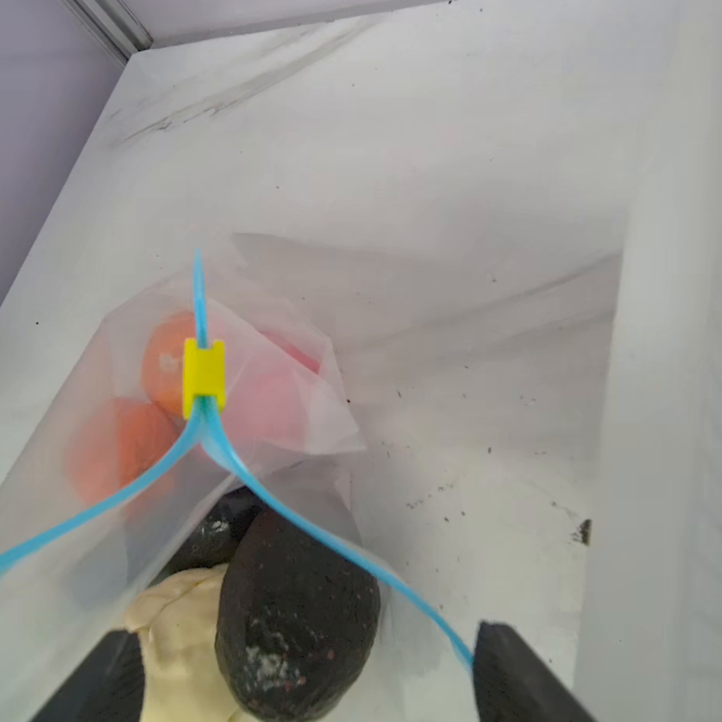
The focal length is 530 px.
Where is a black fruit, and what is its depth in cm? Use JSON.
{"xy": [297, 610], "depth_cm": 19.0}
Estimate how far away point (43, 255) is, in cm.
49.6
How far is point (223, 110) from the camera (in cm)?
42.8
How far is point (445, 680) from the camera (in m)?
0.21
